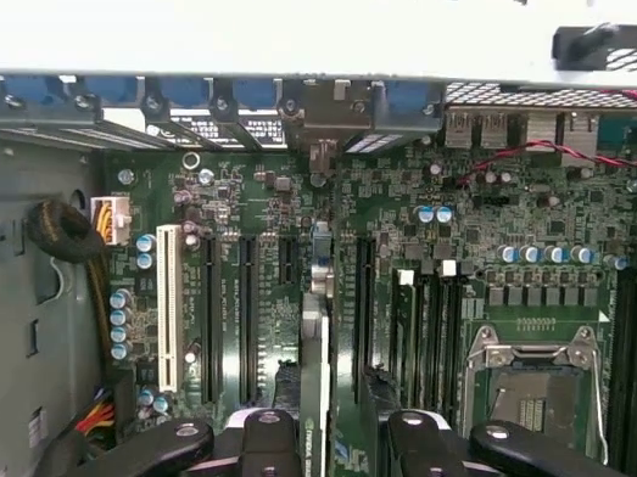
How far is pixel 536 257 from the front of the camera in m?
0.253

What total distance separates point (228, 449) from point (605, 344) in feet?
0.813

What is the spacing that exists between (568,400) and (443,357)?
0.246ft

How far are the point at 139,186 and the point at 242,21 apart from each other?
169mm

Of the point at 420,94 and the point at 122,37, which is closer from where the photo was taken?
the point at 122,37

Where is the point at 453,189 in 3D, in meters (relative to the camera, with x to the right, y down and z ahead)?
(0.070, -0.026, 0.249)

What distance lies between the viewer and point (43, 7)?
9.5 centimetres

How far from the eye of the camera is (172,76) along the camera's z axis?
0.330 ft

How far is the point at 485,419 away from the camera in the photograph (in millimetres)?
267

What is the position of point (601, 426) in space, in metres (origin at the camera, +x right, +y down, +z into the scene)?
(0.157, 0.105, 0.268)

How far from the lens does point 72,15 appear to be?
0.096 meters

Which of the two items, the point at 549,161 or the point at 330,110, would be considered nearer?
the point at 330,110

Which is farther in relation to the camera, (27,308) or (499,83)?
(27,308)

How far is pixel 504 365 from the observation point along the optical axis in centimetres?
26.4

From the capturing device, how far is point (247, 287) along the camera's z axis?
0.836 ft

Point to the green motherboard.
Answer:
(493, 264)

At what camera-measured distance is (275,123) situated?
16.2 centimetres

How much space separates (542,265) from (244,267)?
0.161 m

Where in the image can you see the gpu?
(314, 420)
